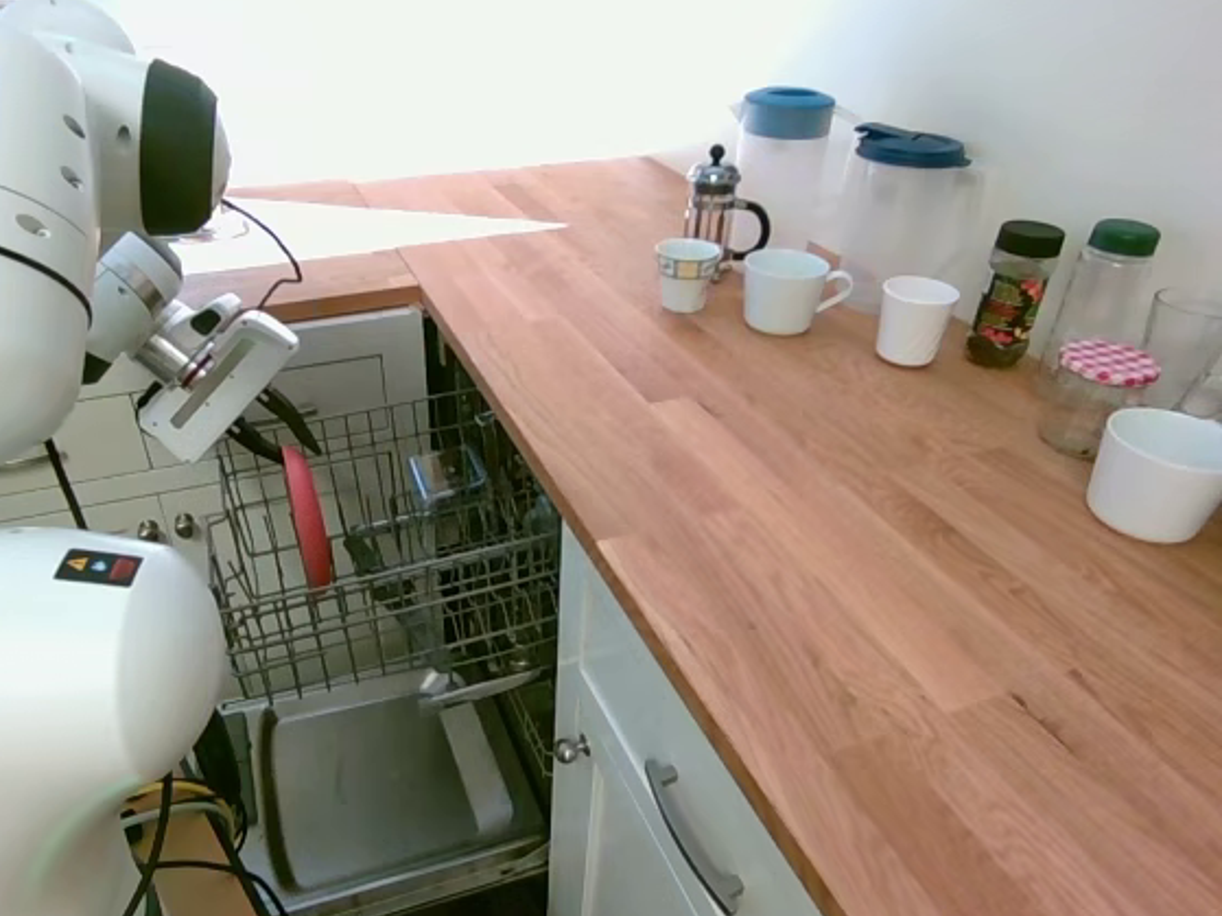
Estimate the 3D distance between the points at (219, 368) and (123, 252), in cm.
17.6
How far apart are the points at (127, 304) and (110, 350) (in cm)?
4.9
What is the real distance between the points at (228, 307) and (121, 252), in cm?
13.0
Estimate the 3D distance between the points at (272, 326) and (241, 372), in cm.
6.6
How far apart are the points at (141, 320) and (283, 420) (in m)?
0.202
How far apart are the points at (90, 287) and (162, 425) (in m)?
0.212
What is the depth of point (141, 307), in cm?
84.9
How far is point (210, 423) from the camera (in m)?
0.990
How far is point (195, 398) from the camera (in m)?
0.982
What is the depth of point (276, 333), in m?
0.956
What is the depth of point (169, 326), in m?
0.931
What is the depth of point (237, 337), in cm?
96.0
